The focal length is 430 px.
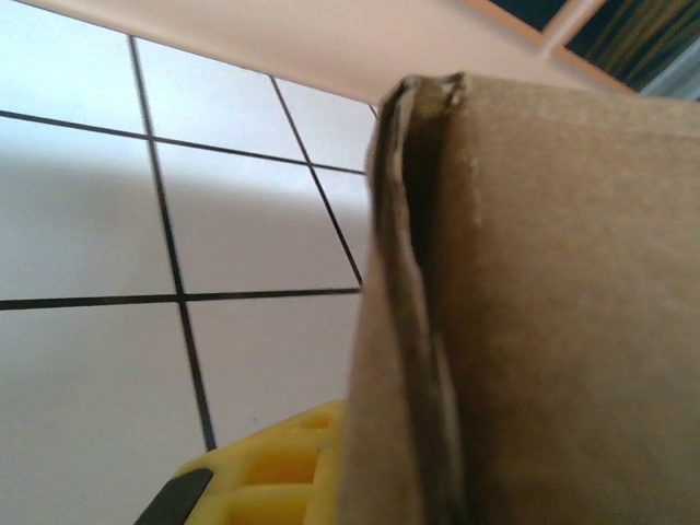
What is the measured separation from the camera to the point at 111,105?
0.229 meters

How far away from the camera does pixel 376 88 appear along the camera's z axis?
16.32 inches

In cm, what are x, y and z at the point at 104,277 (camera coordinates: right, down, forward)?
(-9.7, 0.5, 17.1)

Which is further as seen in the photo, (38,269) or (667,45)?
(667,45)

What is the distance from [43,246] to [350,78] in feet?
1.005

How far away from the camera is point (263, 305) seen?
0.201 meters

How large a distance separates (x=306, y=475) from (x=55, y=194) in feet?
0.563

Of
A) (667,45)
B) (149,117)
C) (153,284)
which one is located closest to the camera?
(153,284)

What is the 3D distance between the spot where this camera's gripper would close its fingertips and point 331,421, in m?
0.015

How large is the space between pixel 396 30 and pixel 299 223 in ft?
0.769

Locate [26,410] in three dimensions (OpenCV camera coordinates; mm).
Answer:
(-99, 45, 132)

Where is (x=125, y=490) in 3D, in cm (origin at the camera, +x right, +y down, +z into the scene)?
(-6.9, 7.0, 13.3)

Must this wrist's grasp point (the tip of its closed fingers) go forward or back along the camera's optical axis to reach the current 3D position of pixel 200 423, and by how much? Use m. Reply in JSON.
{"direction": "forward", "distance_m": 0.062}

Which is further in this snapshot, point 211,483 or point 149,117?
point 149,117

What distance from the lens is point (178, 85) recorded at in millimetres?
269

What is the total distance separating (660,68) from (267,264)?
2.038ft

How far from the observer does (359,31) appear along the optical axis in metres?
0.365

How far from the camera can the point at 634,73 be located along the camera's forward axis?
1.811 feet

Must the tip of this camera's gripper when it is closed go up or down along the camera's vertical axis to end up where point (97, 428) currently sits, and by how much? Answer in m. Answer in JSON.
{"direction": "down", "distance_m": 0.019}

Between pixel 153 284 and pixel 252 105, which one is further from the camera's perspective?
pixel 252 105

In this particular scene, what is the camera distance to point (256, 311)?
197mm

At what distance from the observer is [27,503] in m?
0.120

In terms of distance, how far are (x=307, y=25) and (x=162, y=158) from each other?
193 mm

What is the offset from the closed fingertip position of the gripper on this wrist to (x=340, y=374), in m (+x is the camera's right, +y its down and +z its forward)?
(-0.005, 0.016, 0.106)

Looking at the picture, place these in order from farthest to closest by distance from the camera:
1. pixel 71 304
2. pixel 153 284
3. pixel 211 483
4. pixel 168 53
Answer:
pixel 168 53
pixel 153 284
pixel 71 304
pixel 211 483

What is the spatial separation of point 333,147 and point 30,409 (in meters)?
0.243

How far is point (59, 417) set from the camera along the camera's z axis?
136 millimetres
